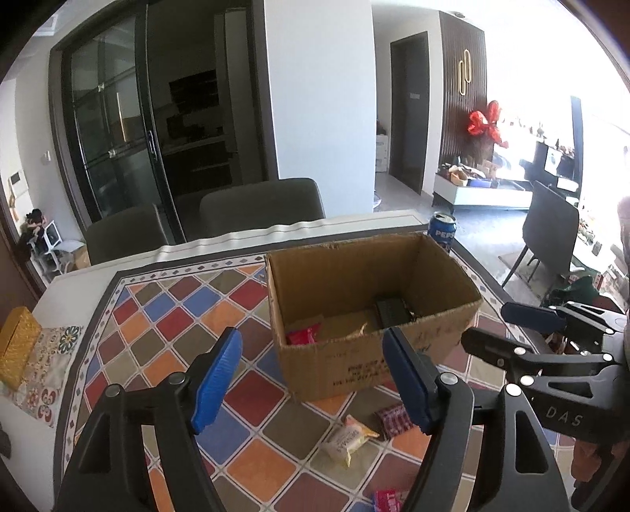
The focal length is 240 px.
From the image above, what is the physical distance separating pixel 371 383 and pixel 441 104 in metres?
2.62

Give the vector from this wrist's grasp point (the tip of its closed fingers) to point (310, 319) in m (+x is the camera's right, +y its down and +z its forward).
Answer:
(-0.002, 0.049, 0.258)

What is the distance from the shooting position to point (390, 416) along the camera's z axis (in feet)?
0.84

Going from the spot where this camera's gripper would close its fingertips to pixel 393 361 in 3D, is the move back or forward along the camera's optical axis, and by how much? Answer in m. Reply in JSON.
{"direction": "back", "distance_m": 0.033}

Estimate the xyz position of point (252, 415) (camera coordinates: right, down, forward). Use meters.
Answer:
(-0.080, 0.198, 0.275)

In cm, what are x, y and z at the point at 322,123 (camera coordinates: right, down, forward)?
(5.6, -79.3, 115.8)

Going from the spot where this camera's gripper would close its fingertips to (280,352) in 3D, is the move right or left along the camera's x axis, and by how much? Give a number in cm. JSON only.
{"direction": "left", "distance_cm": 2.7}

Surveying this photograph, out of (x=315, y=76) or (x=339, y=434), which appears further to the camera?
(x=315, y=76)

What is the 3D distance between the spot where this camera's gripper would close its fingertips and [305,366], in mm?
104

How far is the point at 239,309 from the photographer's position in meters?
0.43

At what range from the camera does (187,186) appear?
2.92 meters

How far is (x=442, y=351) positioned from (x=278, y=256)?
25.0 cm

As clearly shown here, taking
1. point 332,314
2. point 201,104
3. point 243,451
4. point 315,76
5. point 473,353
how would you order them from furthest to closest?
1. point 201,104
2. point 315,76
3. point 332,314
4. point 243,451
5. point 473,353

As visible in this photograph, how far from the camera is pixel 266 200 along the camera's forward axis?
677mm

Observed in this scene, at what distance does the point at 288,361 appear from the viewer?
205mm

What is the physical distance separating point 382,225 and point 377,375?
0.47 meters

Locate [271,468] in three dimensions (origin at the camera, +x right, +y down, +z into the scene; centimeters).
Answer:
(-4.9, 24.3, 21.6)

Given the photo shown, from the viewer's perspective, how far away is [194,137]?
2.73m

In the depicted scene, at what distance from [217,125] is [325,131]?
2327 mm

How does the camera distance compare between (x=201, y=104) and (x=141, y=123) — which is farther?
(x=201, y=104)

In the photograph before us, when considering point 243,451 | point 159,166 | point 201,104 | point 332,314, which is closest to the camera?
point 243,451

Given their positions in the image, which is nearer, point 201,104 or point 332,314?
point 332,314

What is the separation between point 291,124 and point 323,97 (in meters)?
0.23

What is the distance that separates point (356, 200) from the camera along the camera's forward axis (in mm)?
1495

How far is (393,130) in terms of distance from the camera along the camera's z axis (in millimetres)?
2911

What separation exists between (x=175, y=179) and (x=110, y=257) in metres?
2.73

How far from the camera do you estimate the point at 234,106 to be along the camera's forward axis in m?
1.17
